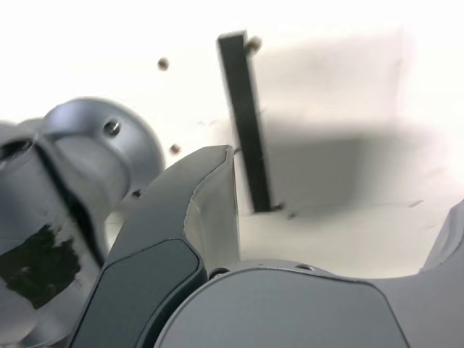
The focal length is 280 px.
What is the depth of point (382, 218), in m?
0.244
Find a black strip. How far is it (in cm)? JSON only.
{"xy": [234, 61], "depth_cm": 19.1}
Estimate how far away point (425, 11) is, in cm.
16.3
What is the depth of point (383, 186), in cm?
22.8
